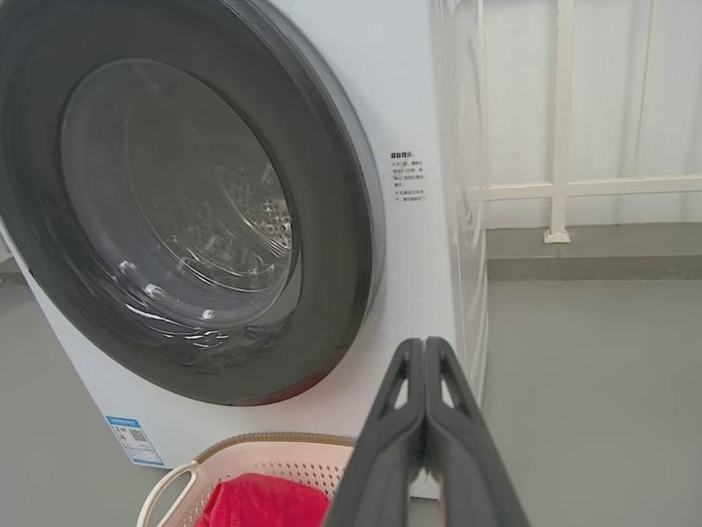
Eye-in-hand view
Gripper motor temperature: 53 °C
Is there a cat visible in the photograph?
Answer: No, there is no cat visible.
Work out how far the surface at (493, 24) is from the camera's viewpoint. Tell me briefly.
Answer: 131.6 centimetres from the camera.
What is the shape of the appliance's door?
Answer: Round
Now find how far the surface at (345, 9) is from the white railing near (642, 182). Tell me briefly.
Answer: roughly 121.4 centimetres
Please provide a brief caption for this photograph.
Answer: Gripper facing a front-loading washing machine
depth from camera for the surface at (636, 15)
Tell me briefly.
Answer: About 118.0 centimetres from the camera.
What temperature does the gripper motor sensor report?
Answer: 53 °C
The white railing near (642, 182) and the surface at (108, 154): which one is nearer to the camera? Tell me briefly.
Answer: Should be the surface at (108, 154).
